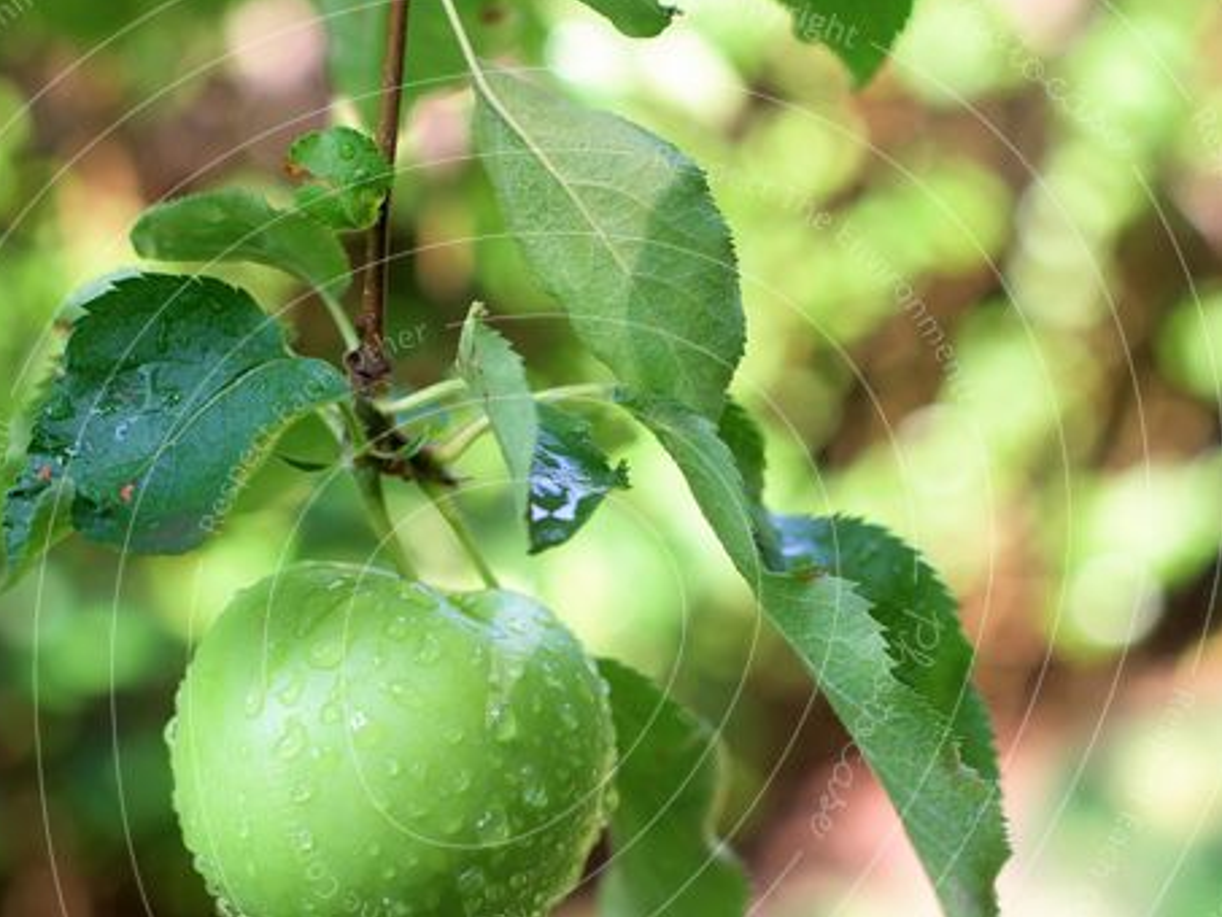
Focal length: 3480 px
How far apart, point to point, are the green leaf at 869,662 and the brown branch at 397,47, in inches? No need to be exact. About 4 in.
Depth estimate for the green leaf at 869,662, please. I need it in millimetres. About 464 mm.
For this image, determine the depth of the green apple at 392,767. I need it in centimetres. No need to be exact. About 49 cm.
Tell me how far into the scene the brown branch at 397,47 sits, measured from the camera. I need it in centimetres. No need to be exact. About 49 cm.
